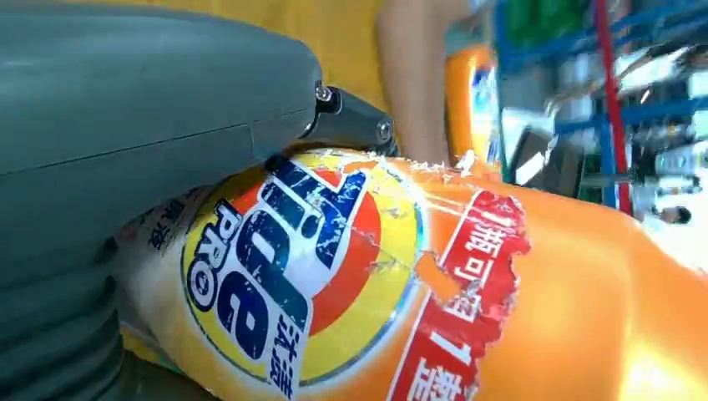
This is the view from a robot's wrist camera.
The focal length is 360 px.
How far is the spot at pixel (331, 26) from where the picture was taken?
(A) 36.2 cm
(B) 5.8 cm
(C) 10.7 cm
(D) 19.7 cm

A

Check whether the distance from the camera to the spot at pixel (459, 74) exceeds 30 cm.
(A) Yes
(B) No

A

If I drew a straight line from the spot at pixel (459, 74) to the spot at pixel (331, 26), how long would it be?
(A) 12.3 cm
(B) 34.3 cm
(C) 24.4 cm
(D) 17.3 cm

D

